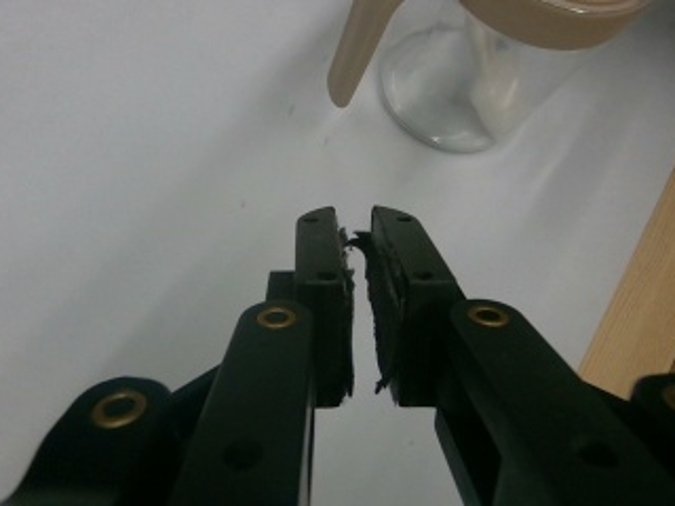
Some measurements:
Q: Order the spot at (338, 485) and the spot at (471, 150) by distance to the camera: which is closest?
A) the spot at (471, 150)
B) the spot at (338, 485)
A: B)
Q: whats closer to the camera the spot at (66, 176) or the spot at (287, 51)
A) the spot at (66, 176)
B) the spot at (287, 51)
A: A)
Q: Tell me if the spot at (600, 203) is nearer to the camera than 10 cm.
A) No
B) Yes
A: A)
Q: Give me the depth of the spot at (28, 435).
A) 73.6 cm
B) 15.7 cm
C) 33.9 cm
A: B)
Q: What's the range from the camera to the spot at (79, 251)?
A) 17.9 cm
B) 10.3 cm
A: A)
